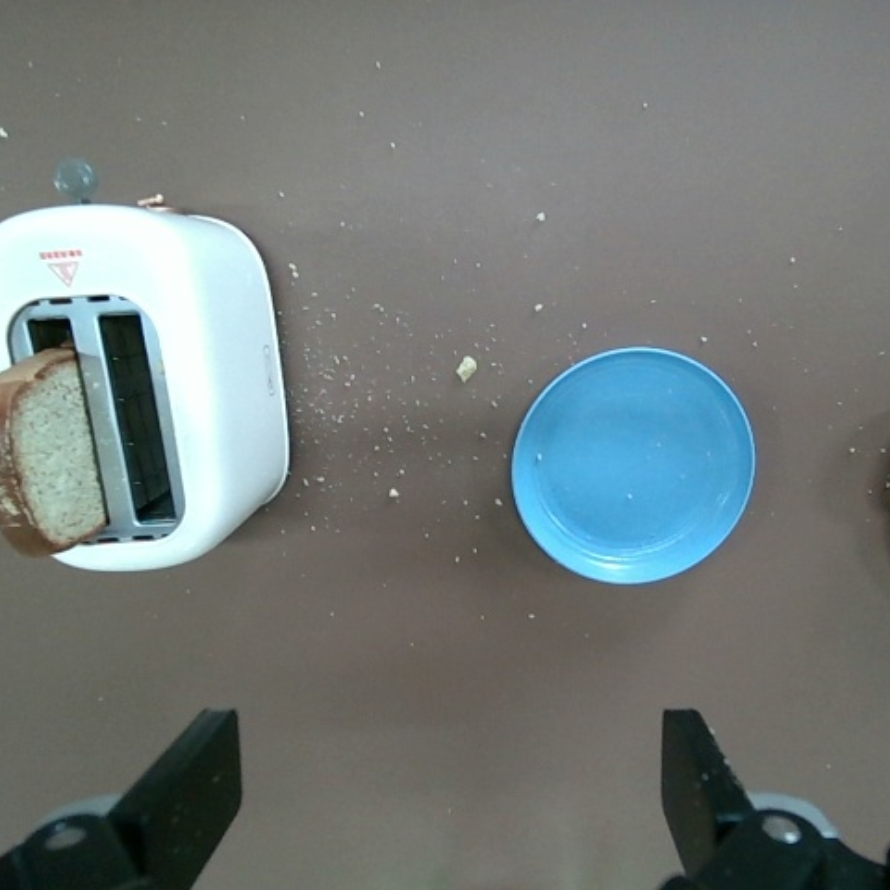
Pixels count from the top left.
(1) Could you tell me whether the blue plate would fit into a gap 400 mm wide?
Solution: Yes.
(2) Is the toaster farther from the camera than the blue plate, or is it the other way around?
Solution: The blue plate.
